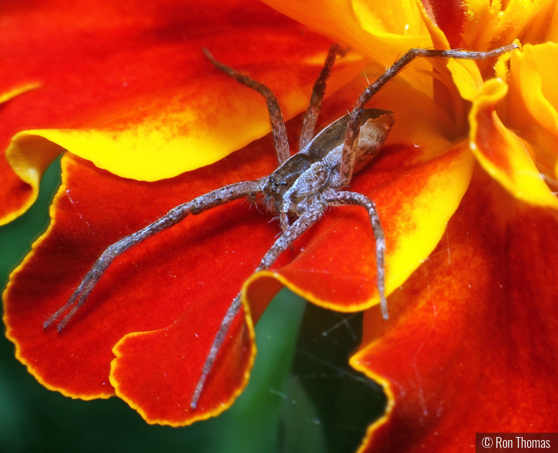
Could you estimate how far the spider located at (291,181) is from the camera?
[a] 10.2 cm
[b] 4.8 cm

b

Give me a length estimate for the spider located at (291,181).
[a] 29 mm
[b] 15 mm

a

